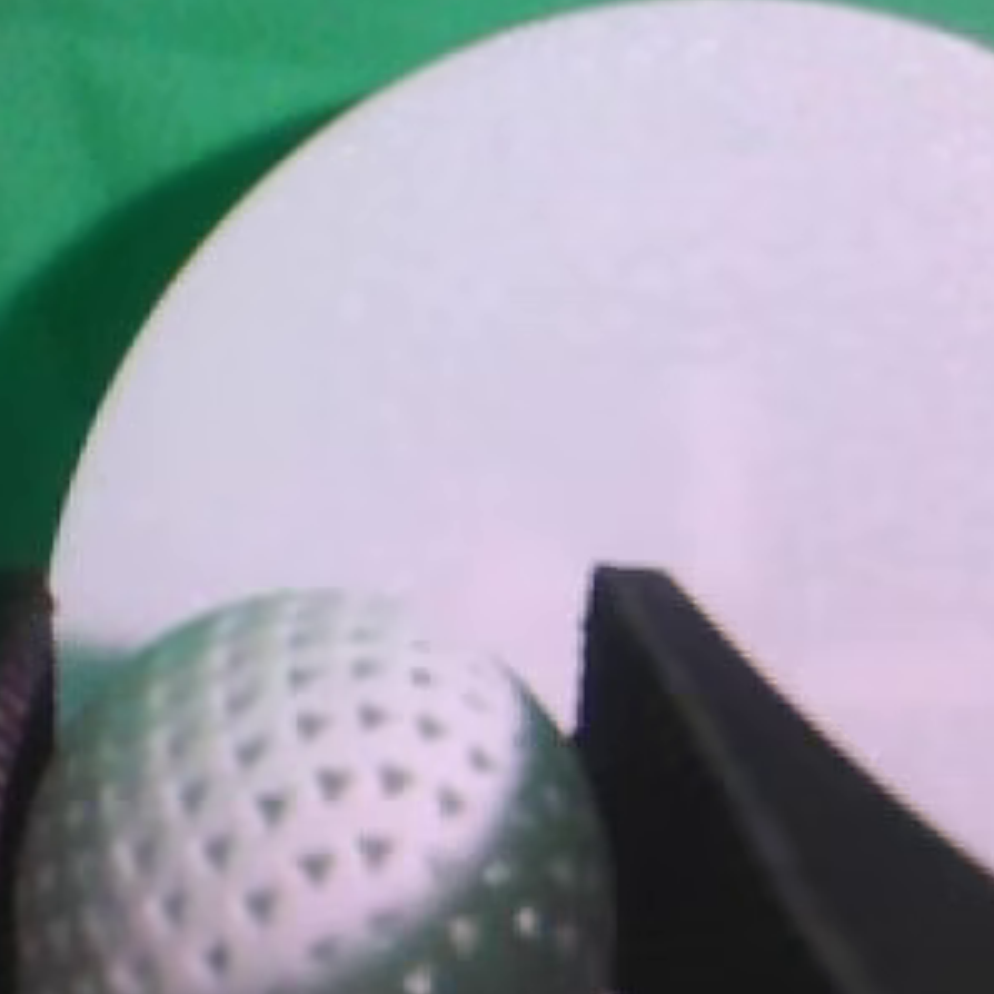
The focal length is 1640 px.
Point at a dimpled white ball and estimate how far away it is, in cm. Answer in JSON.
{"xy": [315, 895], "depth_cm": 9.2}
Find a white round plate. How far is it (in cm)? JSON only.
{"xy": [775, 301], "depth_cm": 15.0}
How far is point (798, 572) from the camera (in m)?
0.15
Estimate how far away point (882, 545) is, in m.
0.15
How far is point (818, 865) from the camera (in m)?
0.08
